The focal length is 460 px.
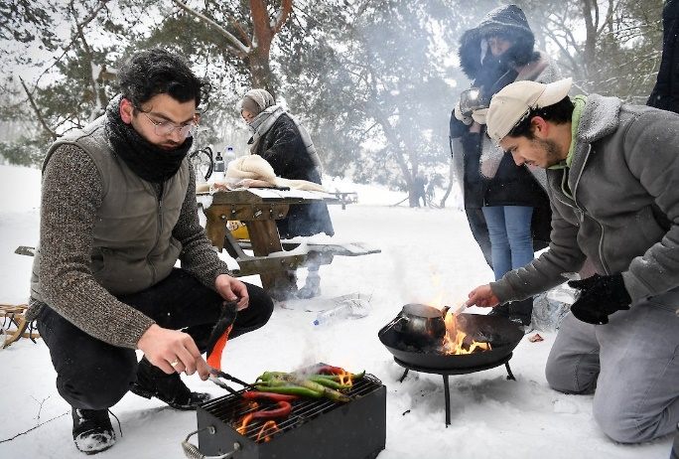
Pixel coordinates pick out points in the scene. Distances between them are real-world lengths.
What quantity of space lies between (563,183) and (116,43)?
14473 mm

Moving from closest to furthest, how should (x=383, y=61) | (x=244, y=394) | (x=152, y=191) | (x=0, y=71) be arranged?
(x=244, y=394) < (x=152, y=191) < (x=0, y=71) < (x=383, y=61)

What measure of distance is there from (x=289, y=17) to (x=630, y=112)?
39.4ft

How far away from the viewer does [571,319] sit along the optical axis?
2842 mm

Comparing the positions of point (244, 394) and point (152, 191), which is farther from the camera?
point (152, 191)

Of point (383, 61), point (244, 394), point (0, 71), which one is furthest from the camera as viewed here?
point (383, 61)

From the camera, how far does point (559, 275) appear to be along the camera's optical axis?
279cm

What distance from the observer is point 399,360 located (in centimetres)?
255

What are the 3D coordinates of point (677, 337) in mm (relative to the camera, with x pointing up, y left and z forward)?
(-514, -1613, 2174)

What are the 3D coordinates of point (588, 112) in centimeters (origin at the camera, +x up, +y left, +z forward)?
(58, -125, 228)

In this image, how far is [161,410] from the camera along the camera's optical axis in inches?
102

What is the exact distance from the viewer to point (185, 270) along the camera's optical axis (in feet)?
8.87

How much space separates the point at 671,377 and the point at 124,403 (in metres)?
2.90

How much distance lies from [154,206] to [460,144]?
2753mm

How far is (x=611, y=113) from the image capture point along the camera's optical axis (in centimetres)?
220

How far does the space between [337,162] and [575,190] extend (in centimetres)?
2264

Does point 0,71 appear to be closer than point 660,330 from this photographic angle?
No

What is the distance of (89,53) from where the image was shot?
12734mm

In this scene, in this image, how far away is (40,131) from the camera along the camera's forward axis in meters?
16.8

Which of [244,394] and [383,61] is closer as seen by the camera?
[244,394]

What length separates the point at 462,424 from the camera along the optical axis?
7.82ft

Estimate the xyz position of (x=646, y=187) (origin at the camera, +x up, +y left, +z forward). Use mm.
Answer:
(193, -1409, 2088)

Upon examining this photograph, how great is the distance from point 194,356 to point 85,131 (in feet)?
4.11
